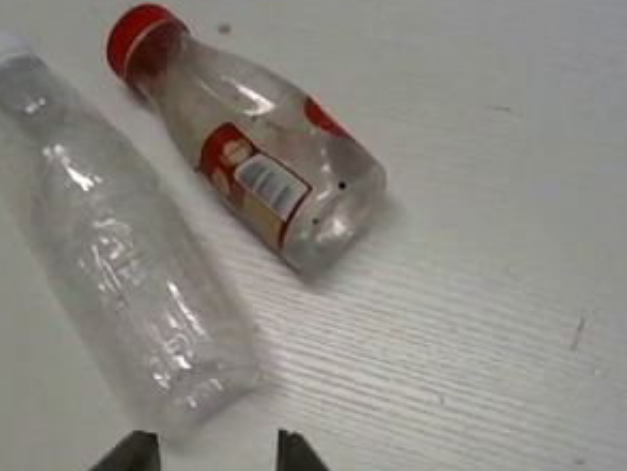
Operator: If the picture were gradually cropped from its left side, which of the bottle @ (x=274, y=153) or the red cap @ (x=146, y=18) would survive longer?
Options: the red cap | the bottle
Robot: the bottle
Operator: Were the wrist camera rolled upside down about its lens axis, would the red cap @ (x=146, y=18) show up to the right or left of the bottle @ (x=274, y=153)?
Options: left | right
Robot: right
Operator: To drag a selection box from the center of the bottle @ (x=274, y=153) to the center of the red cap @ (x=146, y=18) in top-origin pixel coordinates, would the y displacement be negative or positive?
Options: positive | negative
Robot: negative
